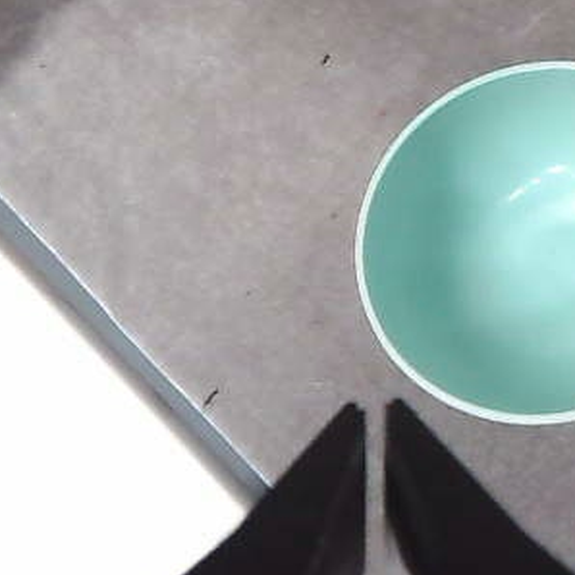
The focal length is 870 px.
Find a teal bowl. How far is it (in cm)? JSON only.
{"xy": [545, 242], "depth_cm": 32.9}
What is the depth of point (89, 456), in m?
0.38
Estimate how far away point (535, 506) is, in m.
0.30
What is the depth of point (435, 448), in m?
0.10
